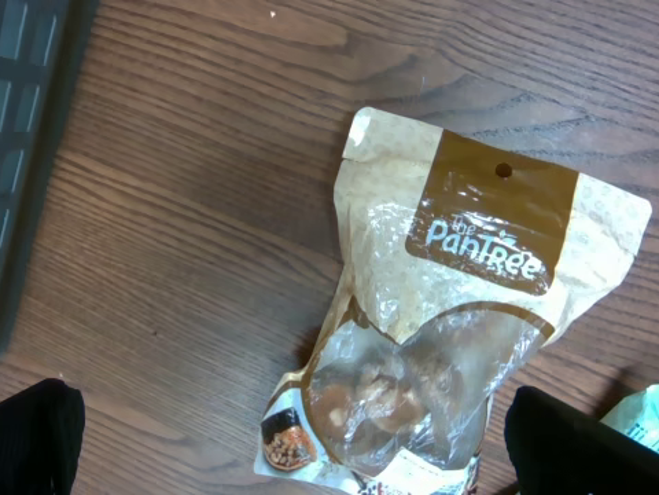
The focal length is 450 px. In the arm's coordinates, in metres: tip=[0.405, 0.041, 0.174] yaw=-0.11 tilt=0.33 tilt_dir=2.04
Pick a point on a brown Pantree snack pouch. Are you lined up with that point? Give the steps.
Brown Pantree snack pouch: at (490, 239)
Spot straight below the gripper: (342, 260)
Gap right in the picture ≈ 0.072 m
Gap up in the picture ≈ 0.017 m
Picture right, in the arm's axes = (cos(yaw), sin(yaw)) = (cos(-0.11), sin(-0.11)) = (0.994, -0.110)
Picture up, in the arm's axes = (-sin(yaw), cos(yaw)) = (0.110, 0.994)
Move = gap right × picture right + gap up × picture up = 0.072 × (0.994, -0.110) + 0.017 × (0.110, 0.994) = (0.073, 0.009) m
Target = tip + move = (0.405, 0.041) + (0.073, 0.009) = (0.478, 0.050) m
Length of the move = √(0.073² + 0.009²) = 0.074 m
Lined up (within 0.02 m)? 0.074 ≥ 0.02, so no
